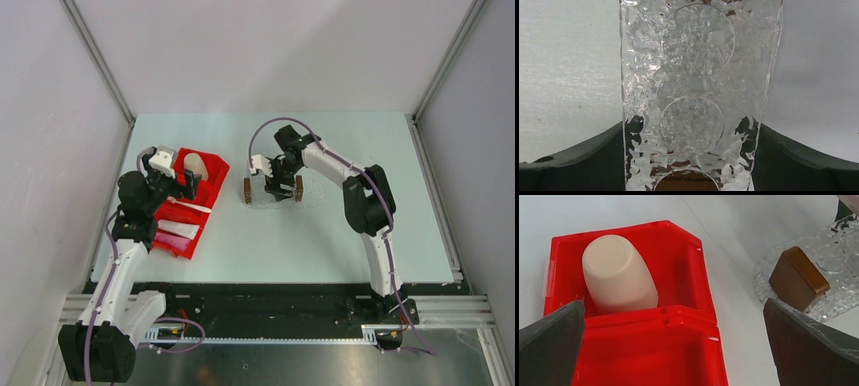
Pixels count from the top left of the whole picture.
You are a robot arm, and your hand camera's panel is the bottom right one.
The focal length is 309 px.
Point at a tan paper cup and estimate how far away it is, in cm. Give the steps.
Position in the image: (619, 274)
Opposite edges: (587, 287), (646, 265)
Apparent size = √((646 − 587)² + (287 − 265)²) = 63 px
Real size ≈ 7.0 cm
Depth = focal length × real size ÷ apparent size = 309 × 7.0 ÷ 63 = 34.3 cm
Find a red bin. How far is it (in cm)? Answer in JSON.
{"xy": [622, 230], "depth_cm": 38.2}
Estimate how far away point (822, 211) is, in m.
0.457
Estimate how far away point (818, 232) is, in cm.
43.4
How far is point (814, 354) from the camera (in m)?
0.097
